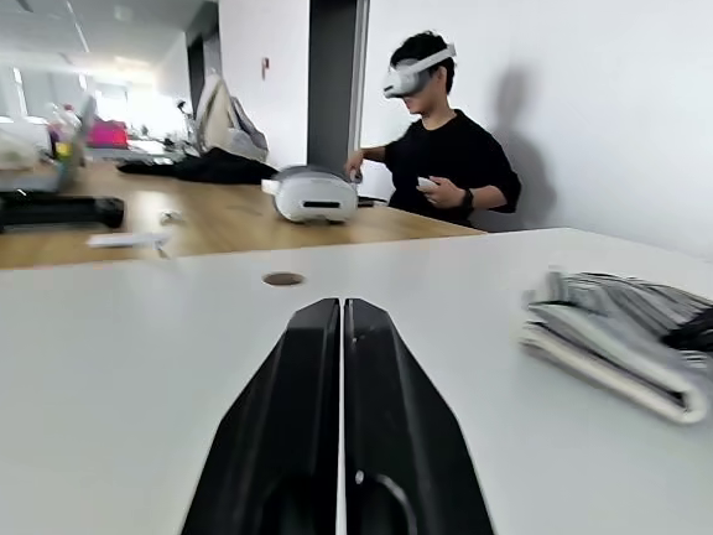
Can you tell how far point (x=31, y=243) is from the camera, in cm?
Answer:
52.2
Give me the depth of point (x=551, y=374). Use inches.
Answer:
11.3
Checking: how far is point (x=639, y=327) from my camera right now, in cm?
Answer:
30.0
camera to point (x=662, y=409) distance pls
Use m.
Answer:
0.245
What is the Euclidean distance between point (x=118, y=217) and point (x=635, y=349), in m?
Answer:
0.729
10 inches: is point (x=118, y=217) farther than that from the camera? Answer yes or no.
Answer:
yes
